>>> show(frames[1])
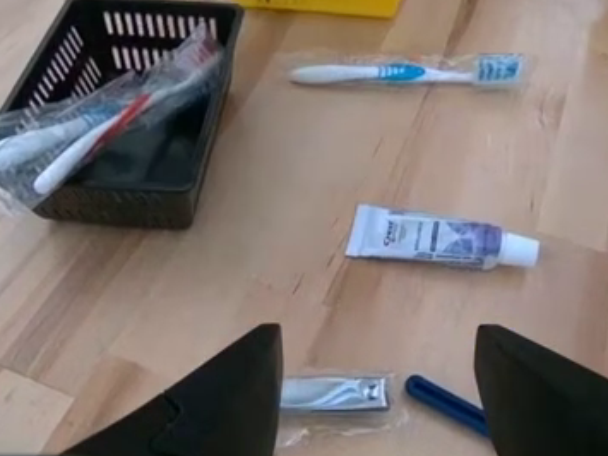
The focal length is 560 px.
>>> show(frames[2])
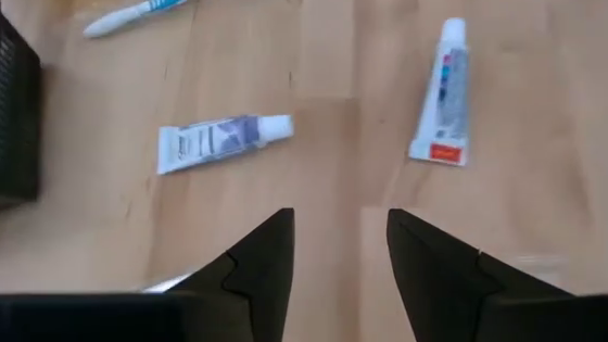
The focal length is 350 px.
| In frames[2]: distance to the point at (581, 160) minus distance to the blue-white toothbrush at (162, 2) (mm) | -72 |
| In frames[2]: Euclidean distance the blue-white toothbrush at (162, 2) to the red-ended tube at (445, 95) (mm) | 237 |
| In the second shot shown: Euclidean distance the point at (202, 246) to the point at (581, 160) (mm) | 249 |
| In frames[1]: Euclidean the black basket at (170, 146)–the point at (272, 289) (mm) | 122 |
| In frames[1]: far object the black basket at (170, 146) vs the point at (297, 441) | black basket at (170, 146) |
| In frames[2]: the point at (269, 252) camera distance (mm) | 76 |
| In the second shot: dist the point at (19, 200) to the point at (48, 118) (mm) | 72 |
